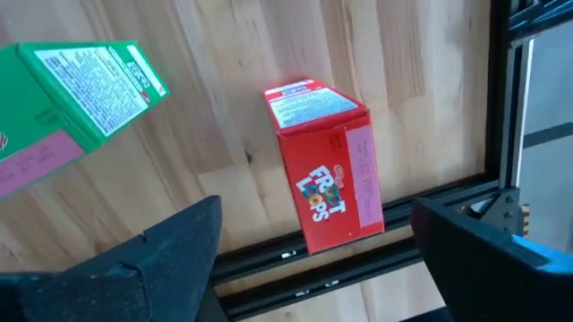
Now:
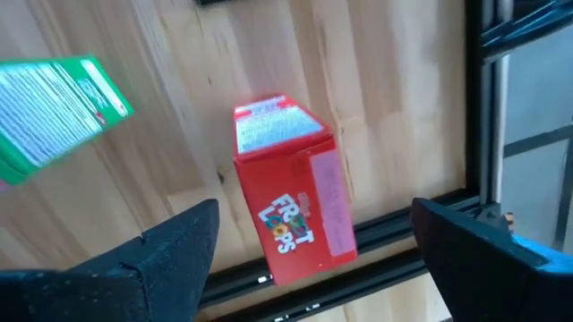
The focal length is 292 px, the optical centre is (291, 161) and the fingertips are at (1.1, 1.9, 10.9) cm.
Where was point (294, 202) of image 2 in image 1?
[329, 174]
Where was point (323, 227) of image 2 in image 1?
[355, 198]
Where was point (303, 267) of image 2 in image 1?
[334, 236]
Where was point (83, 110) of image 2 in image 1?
[133, 89]
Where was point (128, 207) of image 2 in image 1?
[162, 184]
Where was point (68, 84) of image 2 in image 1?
[120, 66]
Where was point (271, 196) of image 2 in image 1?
[309, 167]
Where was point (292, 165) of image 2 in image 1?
[329, 139]
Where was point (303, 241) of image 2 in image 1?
[335, 210]
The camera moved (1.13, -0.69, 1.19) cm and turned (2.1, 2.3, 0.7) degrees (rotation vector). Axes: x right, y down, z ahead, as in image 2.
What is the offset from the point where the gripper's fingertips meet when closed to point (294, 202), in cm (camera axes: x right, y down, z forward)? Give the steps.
Same point in image 1: (329, 174)
Lens distortion: small
With the camera's turn undone = (329, 174) rotated by (-2.1, -2.3, -0.7) degrees = (317, 184)
Shift in x = 317 - 294 = 23 px
Pixels from centre = 317 - 291 = 26 px
Depth = (focal length × move right - pixels from centre × move ahead) / shift = (292 × 1.13 - 26 × 1.19) / 23 = (329.96 - 30.94) / 23 = 299.02 / 23 = 13.0 cm
Right of the camera = (x - centre x) × depth / focal length = (294 - 291) × 13.0 / 292 = 0.1 cm
Down from the camera = (y - centre y) × depth / focal length = (202 - 161) × 13.0 / 292 = 1.8 cm
Offset = (right, down, depth) - fingertips = (0.1, 1.8, 13.0) - (1.1, 1.9, 10.9) = (-1.0, -0.1, 2.1) cm
Is that point where the fingertips would close? no
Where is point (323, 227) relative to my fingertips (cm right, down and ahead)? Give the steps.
Same point in image 1: (355, 198)
Lens distortion: small
With the camera's turn undone = (355, 198) rotated by (-2.1, -2.3, -0.7) degrees = (344, 208)
Shift in x = 344 - 323 = 21 px
Pixels from centre = 344 - 291 = 53 px
Depth = (focal length × move right - pixels from centre × move ahead) / shift = (292 × 1.13 - 53 × 1.19) / 21 = (329.96 - 63.07) / 21 = 266.89 / 21 = 12.7 cm
Right of the camera = (x - centre x) × depth / focal length = (323 - 291) × 12.7 / 292 = 1.4 cm
Down from the camera = (y - centre y) × depth / focal length = (227 - 161) × 12.7 / 292 = 2.9 cm
Offset = (right, down, depth) - fingertips = (1.4, 2.9, 12.7) - (1.1, 1.9, 10.9) = (0.3, 1.0, 1.8) cm
Is that point where the fingertips would close? maybe
